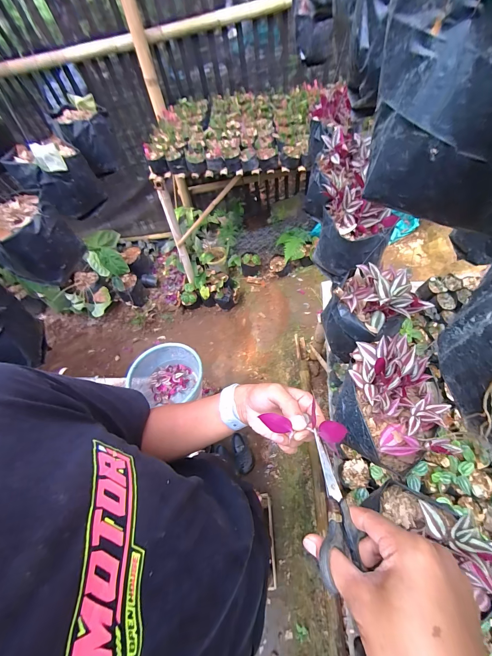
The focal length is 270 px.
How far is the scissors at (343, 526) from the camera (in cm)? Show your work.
Edges: (319, 435), (324, 585)
Real size across the line of sight ~ 14.5 cm
Size in pixels = sqrt((324 - 319)**2 + (585 - 435)**2) = 150 px
Depth = focal length * real size / size in pixels = 270 * 14.5 / 150 = 26.1 cm
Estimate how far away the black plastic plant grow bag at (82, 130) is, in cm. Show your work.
Edges: (62, 106), (120, 167)
Real size across the line of sight ~ 23.5 cm
Size in pixels = sqrt((120 - 62)**2 + (167 - 106)**2) = 84 px
Depth = focal length * real size / size in pixels = 270 * 23.5 / 84 = 75.5 cm
